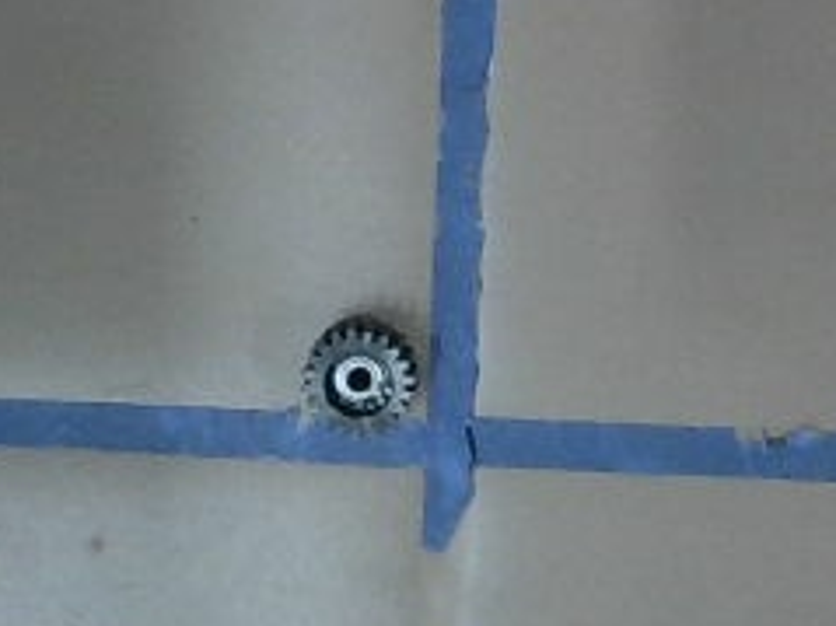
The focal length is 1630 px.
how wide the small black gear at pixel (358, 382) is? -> approx. 0.022 meters
